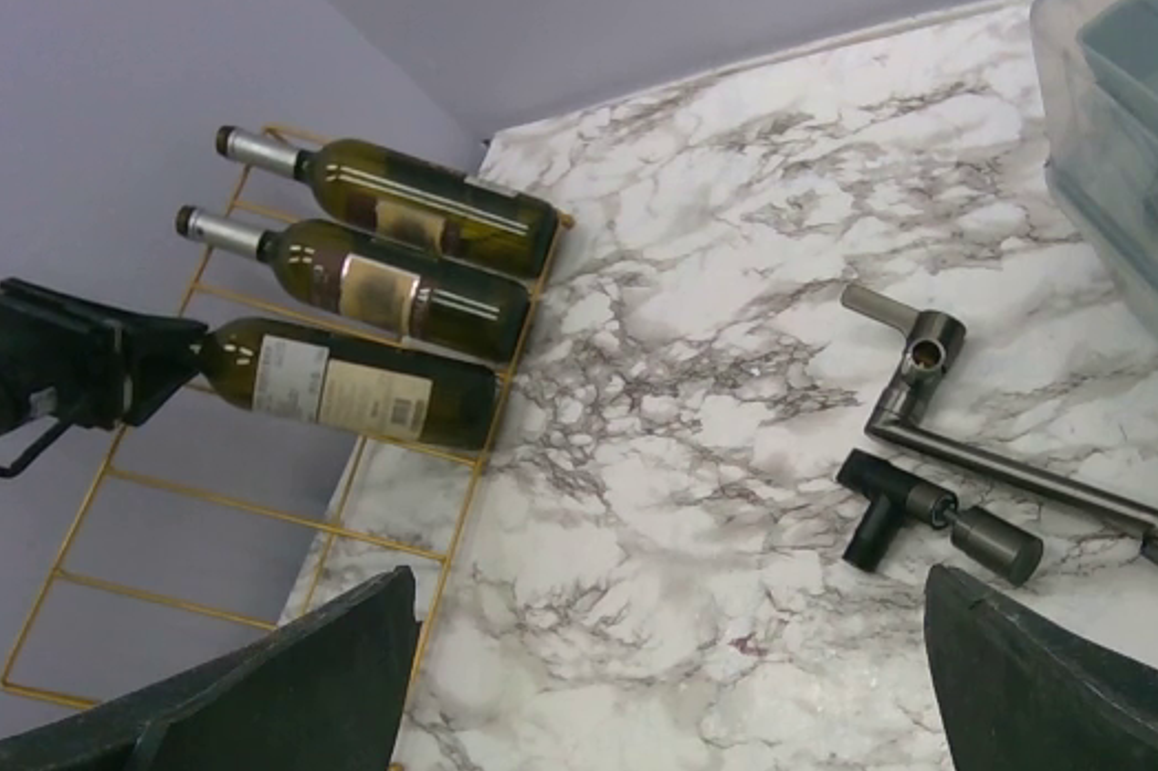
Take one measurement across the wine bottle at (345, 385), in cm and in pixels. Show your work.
Real size ≈ 7.1 cm
Edge pixels: (337, 426), (355, 339)
Size in pixels = sqrt((355 - 337)^2 + (426 - 339)^2) = 89 px
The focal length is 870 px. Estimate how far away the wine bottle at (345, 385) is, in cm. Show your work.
Depth = focal length * real size / size in pixels = 870 * 7.1 / 89 = 69.4 cm
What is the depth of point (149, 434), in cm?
76.0
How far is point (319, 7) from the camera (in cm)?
86.4
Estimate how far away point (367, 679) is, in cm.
12.8
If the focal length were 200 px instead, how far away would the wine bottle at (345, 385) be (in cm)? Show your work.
Depth = focal length * real size / size in pixels = 200 * 7.1 / 89 = 16.0 cm
